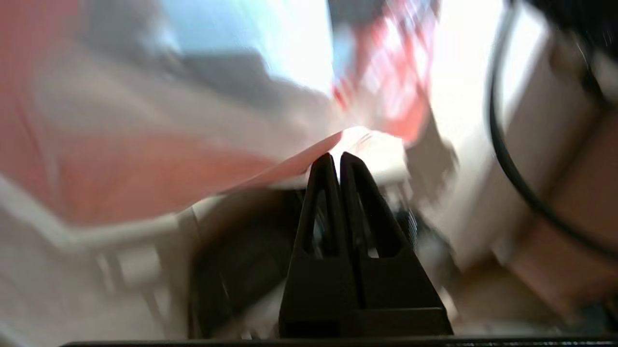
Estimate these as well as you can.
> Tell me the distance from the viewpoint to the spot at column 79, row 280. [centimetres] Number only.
53
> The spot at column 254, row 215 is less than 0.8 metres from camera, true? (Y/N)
Y
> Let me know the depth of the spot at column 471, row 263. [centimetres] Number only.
109
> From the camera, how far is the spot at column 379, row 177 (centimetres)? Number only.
68
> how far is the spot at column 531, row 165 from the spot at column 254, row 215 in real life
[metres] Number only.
0.79
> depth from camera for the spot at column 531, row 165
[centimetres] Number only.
88
